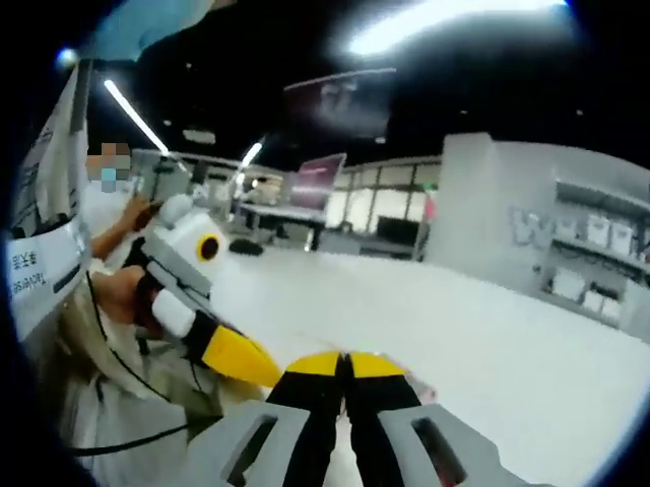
Operator: What's the z-distance of the surface at (372, 192) from the camera (feet)?
Robot: About 15.3 ft.
Operator: From where the camera is, is the surface at (193, 278) the more distant one compared to the surface at (185, 182)?
Robot: No.
Operator: Can you tell how far the surface at (390, 217) is from the camera (feet)?
Robot: About 14.0 ft.
Operator: How far are the surface at (193, 278) and the surface at (185, 182) from each other (feet)?
Robot: About 18.9 ft.
Operator: Along the viewing direction, how far away is the surface at (442, 82) (feet)?
Robot: About 5.6 ft.
Operator: How much distance separates the camera from the surface at (514, 172) (feet)?
Robot: About 6.4 ft.
Operator: is the surface at (521, 281) closer than 10 ft to the camera
Robot: Yes.
Operator: Estimate how far the surface at (514, 172) lies from the surface at (390, 217) in the physical scene. Report lengths in feet.
Robot: About 8.7 ft.
